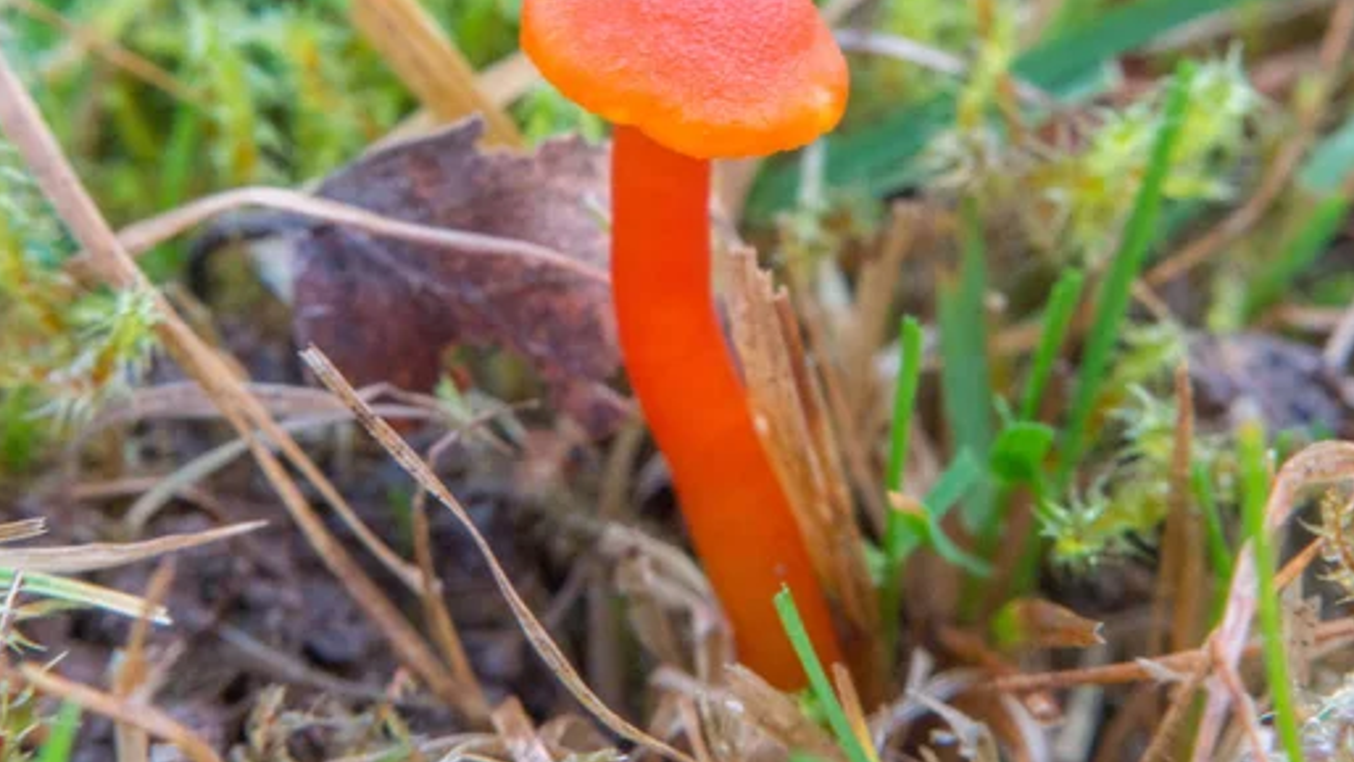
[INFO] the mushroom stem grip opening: 6 mm
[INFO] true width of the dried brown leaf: 21 mm
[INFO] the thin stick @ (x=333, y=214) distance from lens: 130 mm
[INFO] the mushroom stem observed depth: 122 mm
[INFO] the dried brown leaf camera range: 133 mm
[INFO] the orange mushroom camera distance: 107 mm
